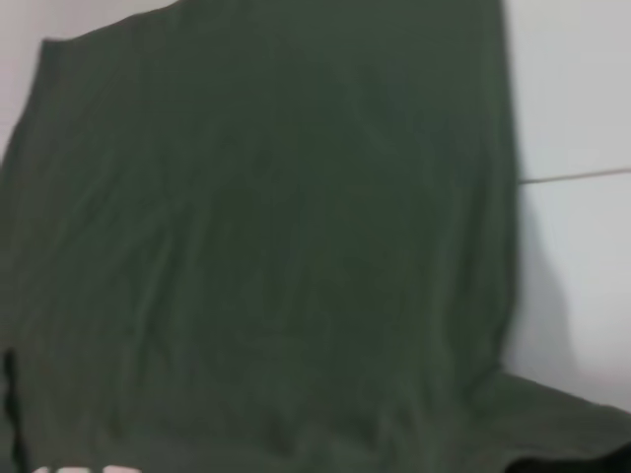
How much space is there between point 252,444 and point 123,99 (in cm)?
38.9

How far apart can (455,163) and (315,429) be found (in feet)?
0.637

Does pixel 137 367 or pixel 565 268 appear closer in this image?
pixel 565 268

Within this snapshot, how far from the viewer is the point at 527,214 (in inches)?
14.31

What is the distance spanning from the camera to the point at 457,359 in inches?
12.97

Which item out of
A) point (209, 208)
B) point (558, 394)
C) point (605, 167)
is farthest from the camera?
point (209, 208)

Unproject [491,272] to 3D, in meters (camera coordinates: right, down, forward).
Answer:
(0.100, 0.020, 0.354)

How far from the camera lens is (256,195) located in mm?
463

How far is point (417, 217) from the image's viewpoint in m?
0.394

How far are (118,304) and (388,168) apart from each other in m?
0.235

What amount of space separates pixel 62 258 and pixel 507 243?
14.75 inches

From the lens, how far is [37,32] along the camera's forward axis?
29.60 inches

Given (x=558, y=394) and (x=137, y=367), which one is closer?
(x=558, y=394)

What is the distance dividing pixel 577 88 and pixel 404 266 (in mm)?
163

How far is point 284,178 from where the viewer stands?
459 mm

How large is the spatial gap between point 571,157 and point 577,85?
0.056 meters

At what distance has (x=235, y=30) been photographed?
57.9 centimetres

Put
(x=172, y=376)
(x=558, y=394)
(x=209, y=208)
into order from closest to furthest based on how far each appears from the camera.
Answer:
1. (x=558, y=394)
2. (x=172, y=376)
3. (x=209, y=208)

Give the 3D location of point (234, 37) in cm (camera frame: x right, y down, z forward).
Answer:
(-8.3, -19.1, 57.4)

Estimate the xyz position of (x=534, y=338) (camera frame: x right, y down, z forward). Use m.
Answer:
(0.116, 0.055, 0.327)

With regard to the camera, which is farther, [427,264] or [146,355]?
[146,355]

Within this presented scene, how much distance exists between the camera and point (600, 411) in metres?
0.283

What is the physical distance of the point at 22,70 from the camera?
2.366 feet
